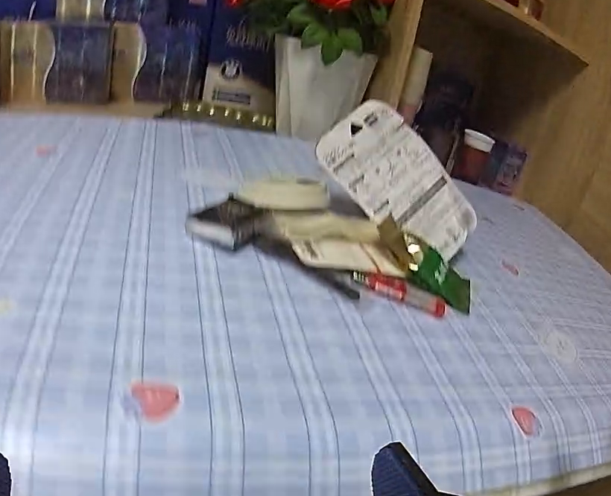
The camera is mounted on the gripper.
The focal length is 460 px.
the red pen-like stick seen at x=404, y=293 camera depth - 36.3 centimetres
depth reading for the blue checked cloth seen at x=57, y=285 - 26.2 centimetres
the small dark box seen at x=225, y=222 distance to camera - 35.3 centimetres
